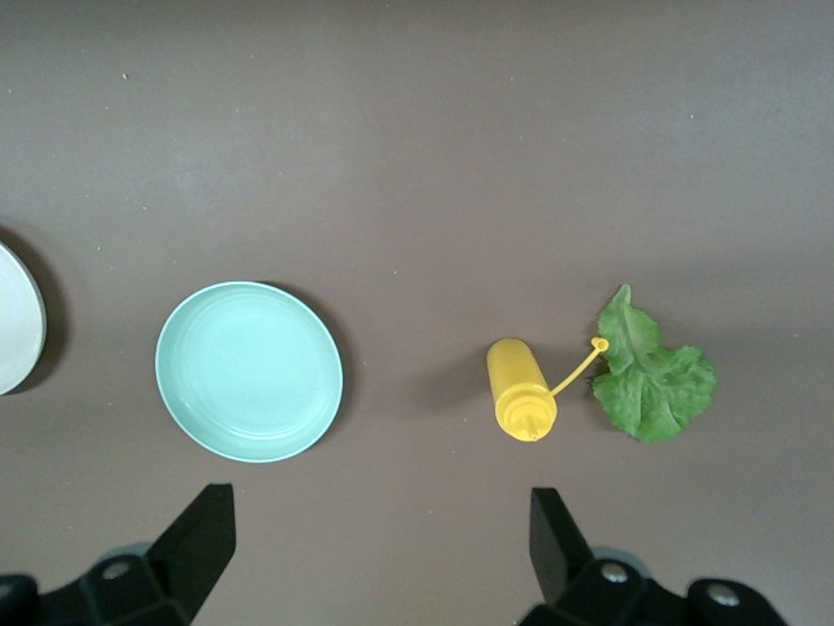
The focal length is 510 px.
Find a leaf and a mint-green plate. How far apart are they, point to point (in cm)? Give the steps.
Leaf: pixel (656, 387), depth ≈ 51.6 cm
Mint-green plate: pixel (248, 359), depth ≈ 53.8 cm
Gap across the image ≈ 42.7 cm
Depth gap = 53.8 - 51.6 = 2.2 cm
Straight-line distance = √(gap across the image² + depth gap²) = √(42.7² + 2.2²) = 42.8 cm
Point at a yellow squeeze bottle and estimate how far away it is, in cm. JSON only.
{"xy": [525, 401], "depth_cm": 38.4}
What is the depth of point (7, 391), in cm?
57.1
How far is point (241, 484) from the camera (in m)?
0.581
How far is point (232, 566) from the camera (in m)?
0.607
